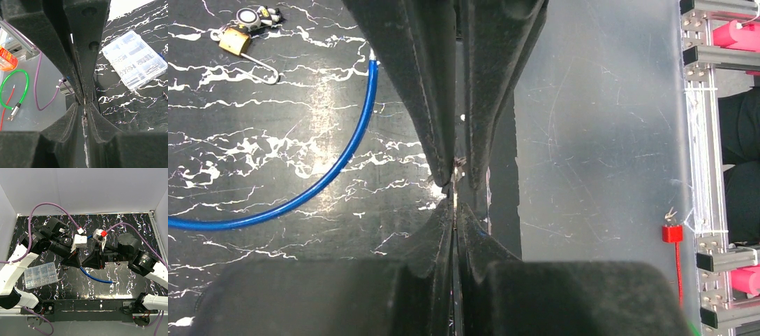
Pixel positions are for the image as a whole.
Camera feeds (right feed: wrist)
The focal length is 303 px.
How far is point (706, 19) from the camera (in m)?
0.628
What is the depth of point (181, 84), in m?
0.391
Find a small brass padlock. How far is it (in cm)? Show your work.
Location: (231, 40)
Edge pixels: (229, 52), (238, 31)
Size in the image = sqrt((238 - 229)^2 + (52 - 31)^2) = 23 px
Actual size ≈ 3.1 cm
Distance = focal length * actual size / size in the image = 303 * 3.1 / 23 = 40.8 cm
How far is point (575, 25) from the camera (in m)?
0.552
